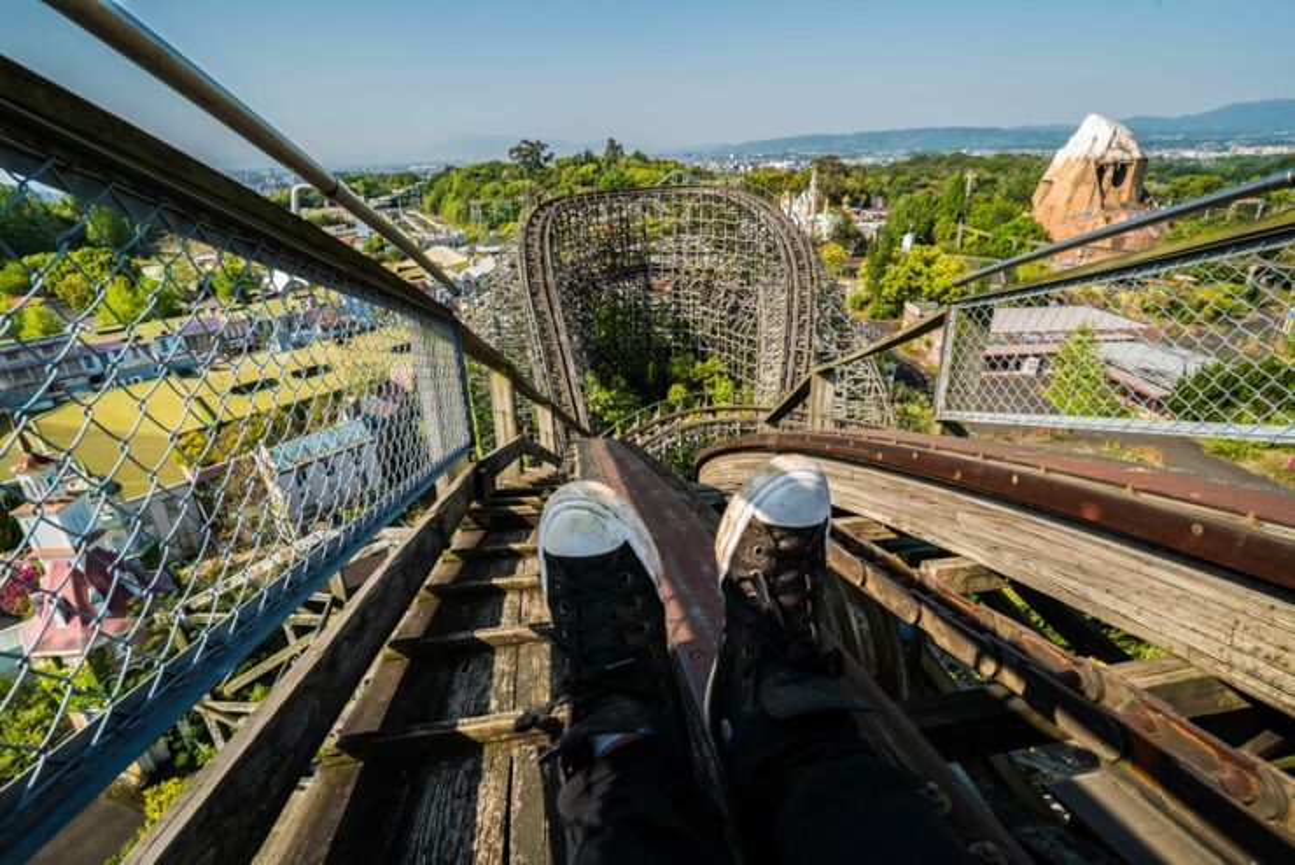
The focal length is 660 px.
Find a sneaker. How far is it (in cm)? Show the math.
Position in the image: (602, 622)
Endpoints: (588, 482), (609, 741)
Size in pixels = sqrt((609 - 588)^2 + (741 - 482)^2) = 260 px
Real size: about 25.5 cm
Depth = focal length * real size / size in pixels = 660 * 25.5 / 260 = 64.7 cm
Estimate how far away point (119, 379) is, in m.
0.462
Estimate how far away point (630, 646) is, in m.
0.617
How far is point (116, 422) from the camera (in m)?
0.465
